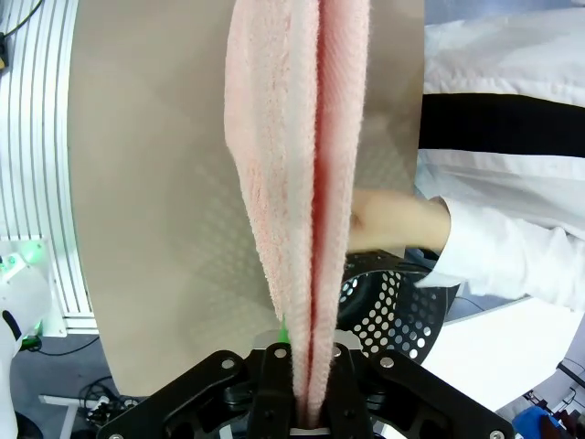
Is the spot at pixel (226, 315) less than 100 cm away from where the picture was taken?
Yes
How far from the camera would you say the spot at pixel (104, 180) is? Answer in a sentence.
I'd estimate 44.3 cm.
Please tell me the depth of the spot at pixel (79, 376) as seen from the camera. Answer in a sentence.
The spot at pixel (79, 376) sits about 147.1 cm away.
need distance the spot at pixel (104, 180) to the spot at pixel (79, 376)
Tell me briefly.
Somewhere around 167.6 cm.
